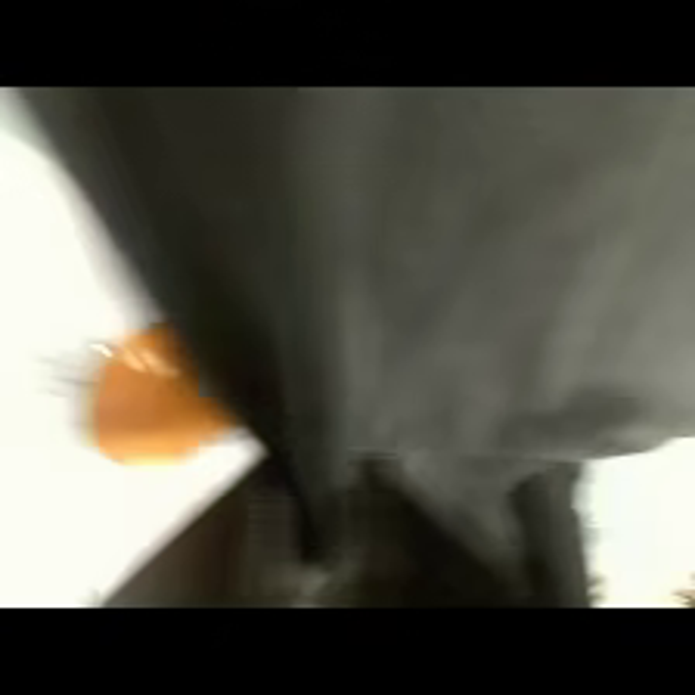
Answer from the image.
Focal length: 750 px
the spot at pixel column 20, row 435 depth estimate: 5 inches
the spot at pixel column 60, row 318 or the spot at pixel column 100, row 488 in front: the spot at pixel column 60, row 318
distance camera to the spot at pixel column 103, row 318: 5 inches
